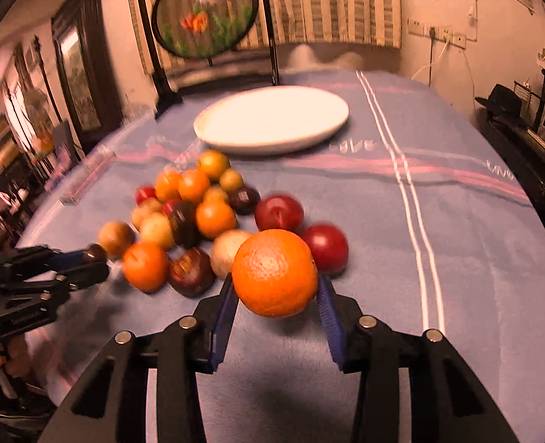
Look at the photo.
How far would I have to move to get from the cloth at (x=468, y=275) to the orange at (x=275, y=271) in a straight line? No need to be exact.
Approximately 172 millimeters
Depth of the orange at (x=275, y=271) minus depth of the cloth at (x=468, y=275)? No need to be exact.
Approximately -41 millimeters
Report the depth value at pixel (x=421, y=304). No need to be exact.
Approximately 137 millimeters
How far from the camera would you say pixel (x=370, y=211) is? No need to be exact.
Approximately 209 millimeters
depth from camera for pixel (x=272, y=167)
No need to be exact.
Approximately 280 millimeters
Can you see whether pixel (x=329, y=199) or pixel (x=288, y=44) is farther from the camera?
Pixel (x=288, y=44)
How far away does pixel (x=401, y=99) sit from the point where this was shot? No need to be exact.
Approximately 381 millimeters
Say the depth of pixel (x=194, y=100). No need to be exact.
Approximately 578 millimeters
